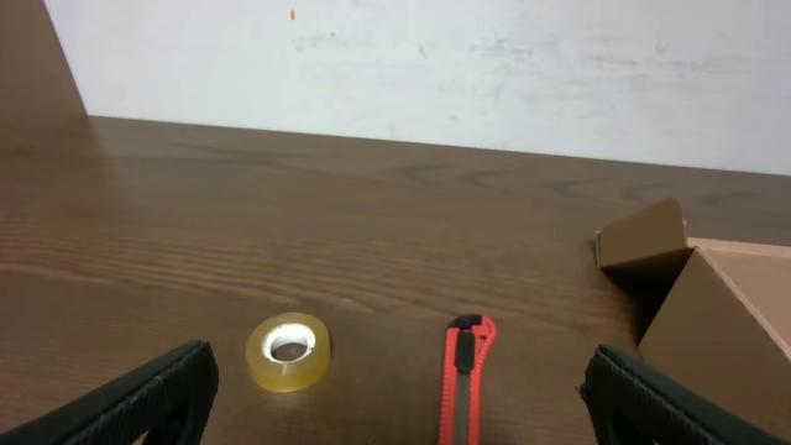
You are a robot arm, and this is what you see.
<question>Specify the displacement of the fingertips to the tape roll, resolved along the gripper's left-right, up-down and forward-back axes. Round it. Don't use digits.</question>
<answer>left eight centimetres; down thirteen centimetres; forward twelve centimetres</answer>
